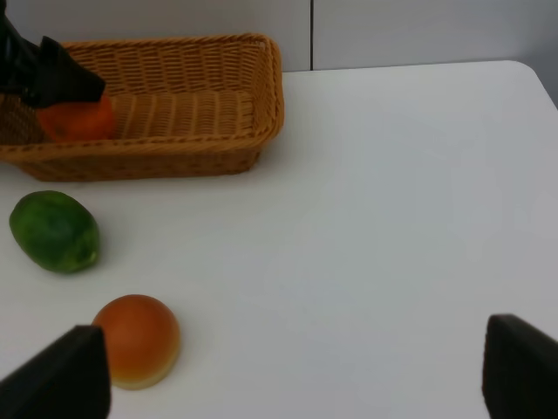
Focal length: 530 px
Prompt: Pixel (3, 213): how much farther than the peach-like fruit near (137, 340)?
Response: 15.2 cm

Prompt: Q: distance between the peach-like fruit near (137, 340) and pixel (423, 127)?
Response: 39.2 cm

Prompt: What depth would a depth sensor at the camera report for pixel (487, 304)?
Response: 44.4 cm

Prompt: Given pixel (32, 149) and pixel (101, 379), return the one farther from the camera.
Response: pixel (32, 149)

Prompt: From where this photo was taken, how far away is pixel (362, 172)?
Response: 55.3 cm

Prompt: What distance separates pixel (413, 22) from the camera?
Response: 63.4 cm

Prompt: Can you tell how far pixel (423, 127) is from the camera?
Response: 60.1 cm

